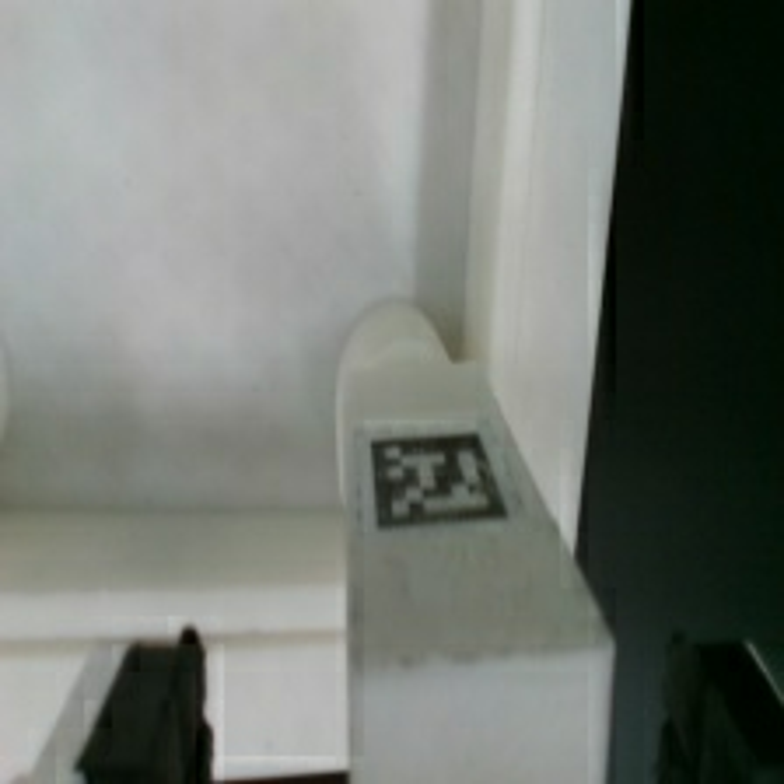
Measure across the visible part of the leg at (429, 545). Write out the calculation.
True size: about 3.0 cm
Opposite edges: (348, 549), (561, 541)
Apparent size = sqrt((561 - 348)^2 + (549 - 541)^2) = 213 px
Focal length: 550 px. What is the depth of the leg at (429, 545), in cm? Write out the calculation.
Distance from the camera = focal length * true size / apparent size = 550 * 3.0 / 213 = 7.7 cm
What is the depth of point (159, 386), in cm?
14.5
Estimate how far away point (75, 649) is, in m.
0.126
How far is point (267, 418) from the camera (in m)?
0.151
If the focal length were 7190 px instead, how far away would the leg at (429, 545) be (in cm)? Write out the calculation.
Distance from the camera = focal length * true size / apparent size = 7190 * 3.0 / 213 = 101.3 cm
